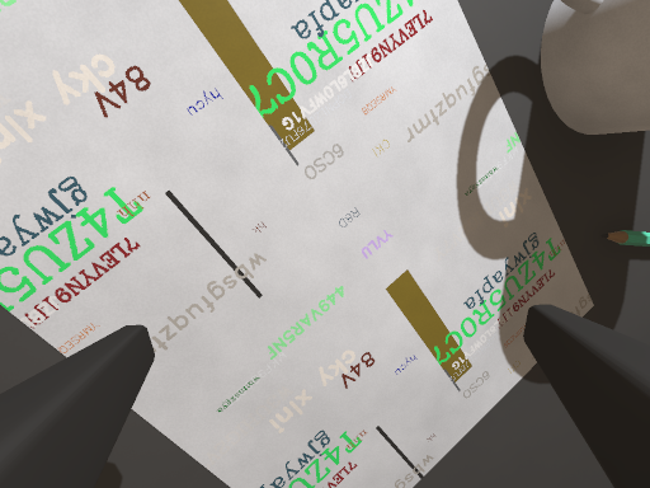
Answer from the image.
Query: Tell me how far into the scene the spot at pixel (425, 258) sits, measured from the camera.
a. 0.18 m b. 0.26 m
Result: a
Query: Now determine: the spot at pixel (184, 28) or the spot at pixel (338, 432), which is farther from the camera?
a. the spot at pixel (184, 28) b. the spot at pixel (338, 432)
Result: b
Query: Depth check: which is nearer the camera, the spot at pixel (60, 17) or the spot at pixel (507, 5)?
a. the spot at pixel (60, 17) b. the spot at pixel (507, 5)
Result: a
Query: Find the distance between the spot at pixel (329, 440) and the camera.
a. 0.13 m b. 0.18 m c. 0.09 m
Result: b
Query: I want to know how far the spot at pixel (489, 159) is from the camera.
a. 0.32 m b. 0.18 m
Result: b
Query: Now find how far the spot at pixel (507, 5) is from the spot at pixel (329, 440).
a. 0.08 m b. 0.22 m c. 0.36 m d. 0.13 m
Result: b
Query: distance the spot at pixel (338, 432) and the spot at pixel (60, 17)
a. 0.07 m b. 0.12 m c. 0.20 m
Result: c
